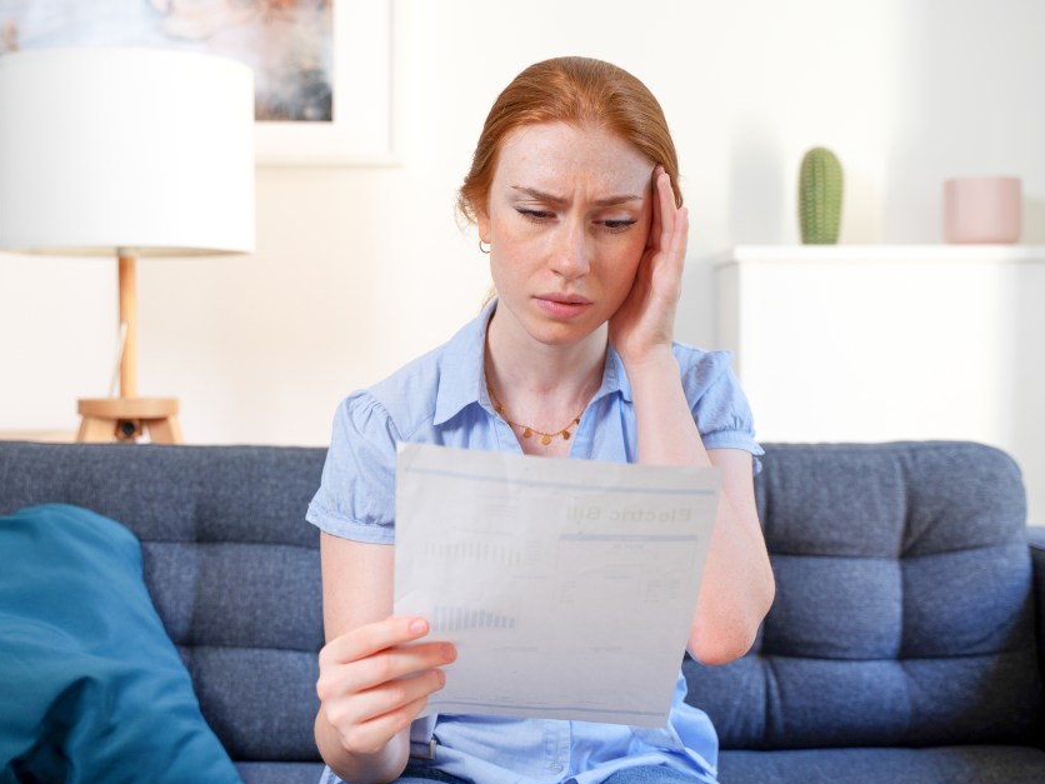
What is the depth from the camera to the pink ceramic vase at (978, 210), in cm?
290.6
